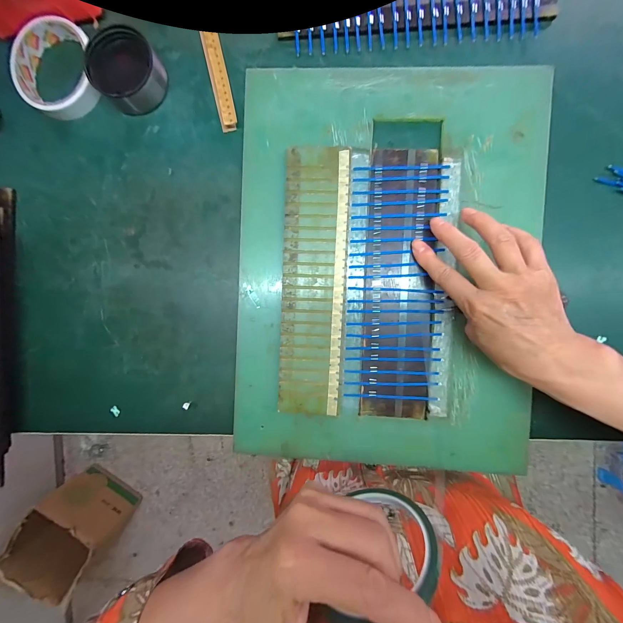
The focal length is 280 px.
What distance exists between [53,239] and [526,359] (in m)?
0.47

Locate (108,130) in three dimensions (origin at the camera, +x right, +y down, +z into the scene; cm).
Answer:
(-21.7, -19.3, 29.8)

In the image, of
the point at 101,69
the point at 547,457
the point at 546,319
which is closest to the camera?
the point at 546,319

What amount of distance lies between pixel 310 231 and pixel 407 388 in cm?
18.7

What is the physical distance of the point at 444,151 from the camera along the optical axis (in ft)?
0.91

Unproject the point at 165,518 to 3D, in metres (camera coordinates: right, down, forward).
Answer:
(-0.551, 0.782, 1.053)

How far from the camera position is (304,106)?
28.0 cm

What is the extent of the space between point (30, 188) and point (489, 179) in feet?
1.58

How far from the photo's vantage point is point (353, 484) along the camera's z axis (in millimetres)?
282

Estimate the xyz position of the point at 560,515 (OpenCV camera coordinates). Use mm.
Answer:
(883, 722, 987)

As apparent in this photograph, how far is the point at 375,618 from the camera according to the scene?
5.24 inches

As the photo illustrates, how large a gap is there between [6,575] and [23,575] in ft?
0.16

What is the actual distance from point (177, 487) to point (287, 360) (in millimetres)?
1113

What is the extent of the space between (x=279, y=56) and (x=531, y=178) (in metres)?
0.28

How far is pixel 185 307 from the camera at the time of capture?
0.30 m

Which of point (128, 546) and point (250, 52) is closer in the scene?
point (250, 52)

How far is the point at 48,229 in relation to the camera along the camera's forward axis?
0.30m

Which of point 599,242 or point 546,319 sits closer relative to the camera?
point 546,319

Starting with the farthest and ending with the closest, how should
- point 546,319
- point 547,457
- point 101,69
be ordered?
point 547,457
point 101,69
point 546,319

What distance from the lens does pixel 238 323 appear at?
294 millimetres

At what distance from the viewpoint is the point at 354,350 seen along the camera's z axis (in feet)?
0.94

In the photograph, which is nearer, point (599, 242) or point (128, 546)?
point (599, 242)

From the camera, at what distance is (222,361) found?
298 mm
